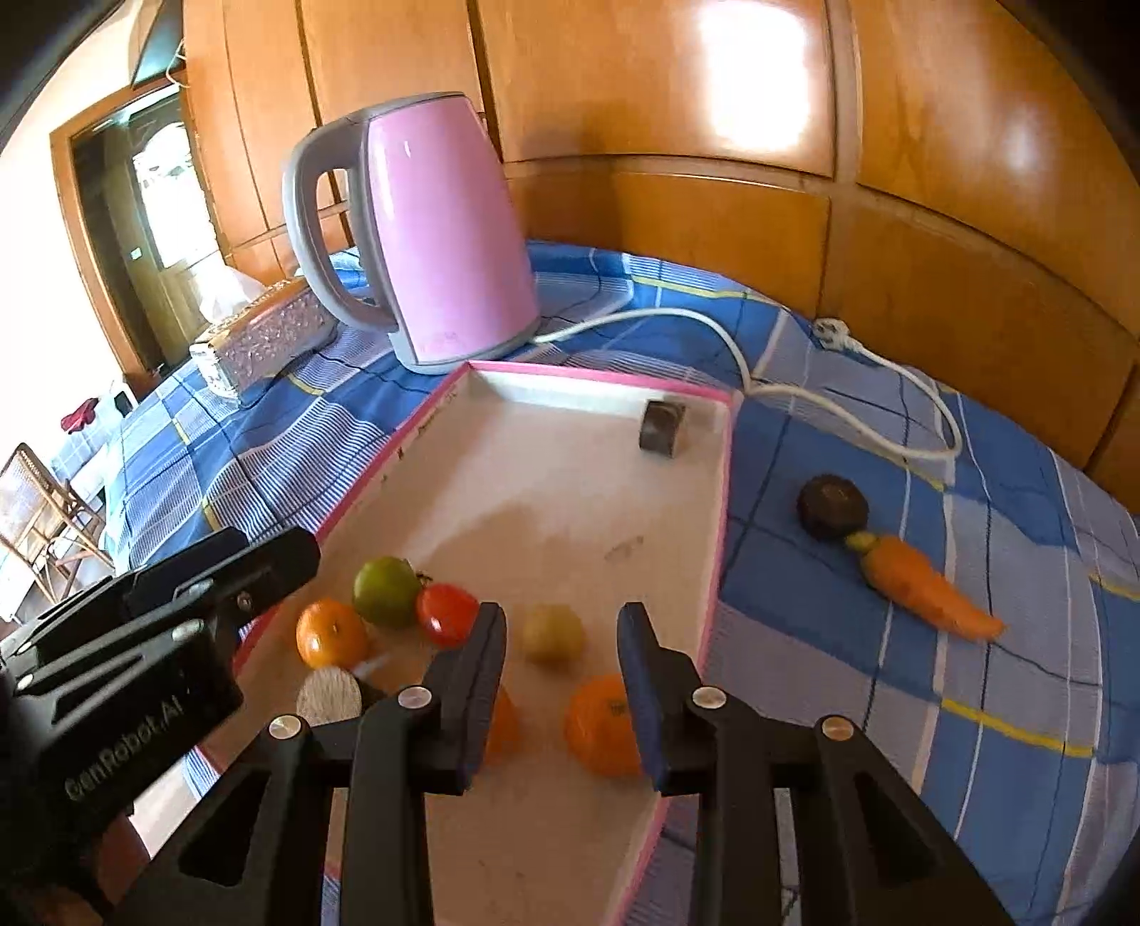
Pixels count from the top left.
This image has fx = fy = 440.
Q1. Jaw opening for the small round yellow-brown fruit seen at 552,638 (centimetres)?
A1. 2.6 centimetres.

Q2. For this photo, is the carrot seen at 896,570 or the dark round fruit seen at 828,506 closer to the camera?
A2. The carrot.

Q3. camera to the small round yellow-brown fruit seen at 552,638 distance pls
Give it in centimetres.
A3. 17.0 centimetres.

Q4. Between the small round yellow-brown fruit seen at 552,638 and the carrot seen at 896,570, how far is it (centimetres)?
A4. 17.2 centimetres.

